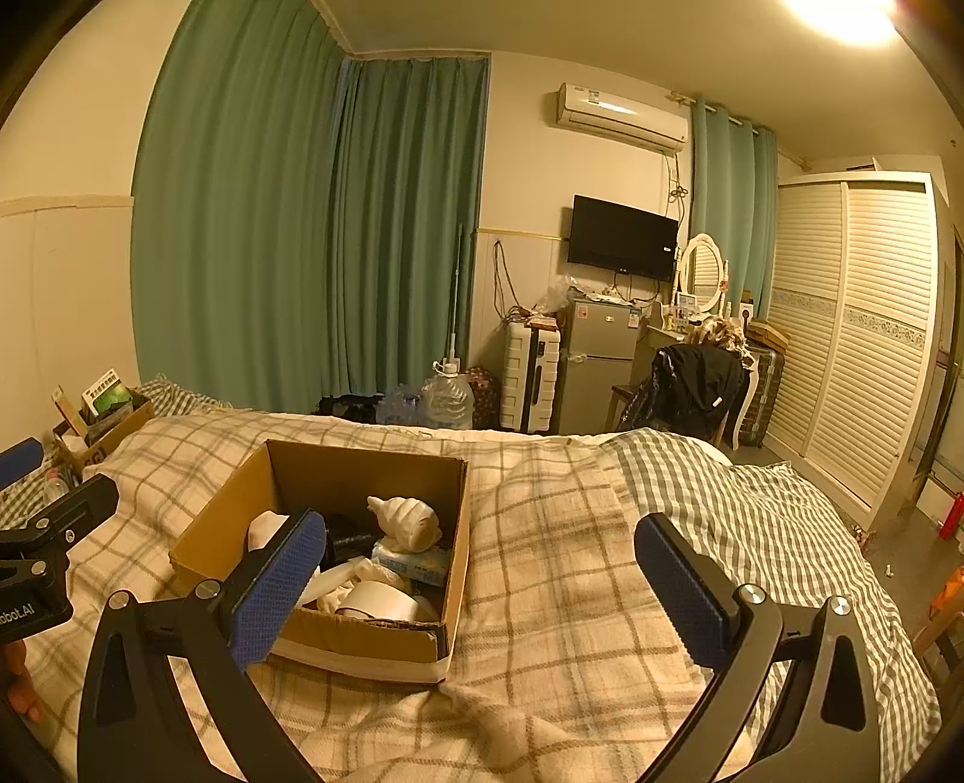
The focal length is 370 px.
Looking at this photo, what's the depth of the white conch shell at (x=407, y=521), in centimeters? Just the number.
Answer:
32.6
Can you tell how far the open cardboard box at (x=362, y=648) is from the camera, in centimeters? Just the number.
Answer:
19.3
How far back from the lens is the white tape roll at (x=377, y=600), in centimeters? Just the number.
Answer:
22.3
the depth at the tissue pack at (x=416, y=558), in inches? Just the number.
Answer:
12.7
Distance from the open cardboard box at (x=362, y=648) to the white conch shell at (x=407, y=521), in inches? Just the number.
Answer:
5.6
